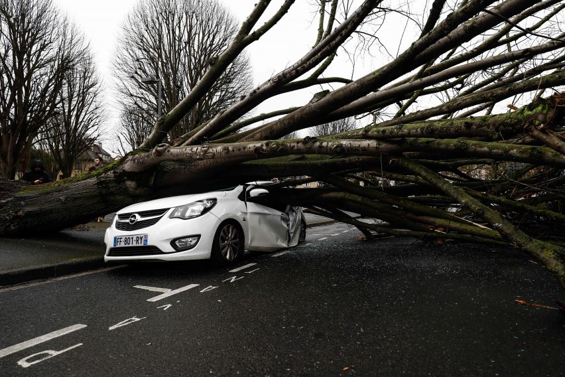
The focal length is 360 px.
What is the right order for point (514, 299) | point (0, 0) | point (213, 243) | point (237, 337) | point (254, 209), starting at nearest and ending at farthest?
point (237, 337), point (514, 299), point (213, 243), point (254, 209), point (0, 0)

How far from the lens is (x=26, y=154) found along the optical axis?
18691 mm

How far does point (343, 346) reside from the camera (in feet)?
8.39

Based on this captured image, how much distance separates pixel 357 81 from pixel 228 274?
2963 millimetres

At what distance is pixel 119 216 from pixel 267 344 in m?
3.38

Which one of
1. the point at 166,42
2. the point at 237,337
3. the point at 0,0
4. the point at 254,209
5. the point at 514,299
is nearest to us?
the point at 237,337

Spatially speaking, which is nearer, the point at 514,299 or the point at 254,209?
the point at 514,299

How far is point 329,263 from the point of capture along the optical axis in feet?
18.6

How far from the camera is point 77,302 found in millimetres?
3580

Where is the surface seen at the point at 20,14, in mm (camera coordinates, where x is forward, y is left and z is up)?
(14703, 10887, 7242)

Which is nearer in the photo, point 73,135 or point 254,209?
point 254,209

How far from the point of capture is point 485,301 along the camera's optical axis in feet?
12.1

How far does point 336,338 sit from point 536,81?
3688 mm

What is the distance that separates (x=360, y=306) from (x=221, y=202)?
8.48ft

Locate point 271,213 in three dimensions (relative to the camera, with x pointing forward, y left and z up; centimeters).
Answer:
(647, 20, -44)

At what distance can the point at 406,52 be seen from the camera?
3.88m

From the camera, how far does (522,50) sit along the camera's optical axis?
4.51 metres

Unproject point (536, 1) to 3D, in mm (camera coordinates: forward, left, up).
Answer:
(2975, -2060, 1519)

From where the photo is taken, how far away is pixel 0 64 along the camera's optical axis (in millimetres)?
14804

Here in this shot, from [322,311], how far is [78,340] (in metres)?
1.96

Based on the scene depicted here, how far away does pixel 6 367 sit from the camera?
2.19 metres

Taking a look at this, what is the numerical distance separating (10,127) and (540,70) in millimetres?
19217

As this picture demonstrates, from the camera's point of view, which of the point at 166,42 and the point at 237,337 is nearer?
the point at 237,337
